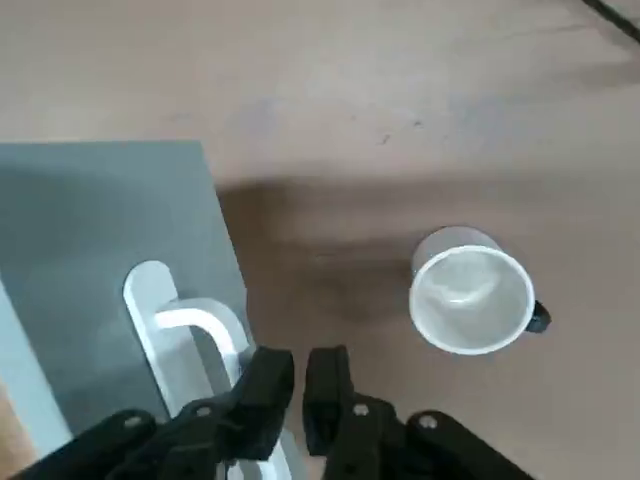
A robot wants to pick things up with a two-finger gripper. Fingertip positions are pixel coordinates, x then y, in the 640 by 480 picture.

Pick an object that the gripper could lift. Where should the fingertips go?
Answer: [[393, 245], [460, 268]]

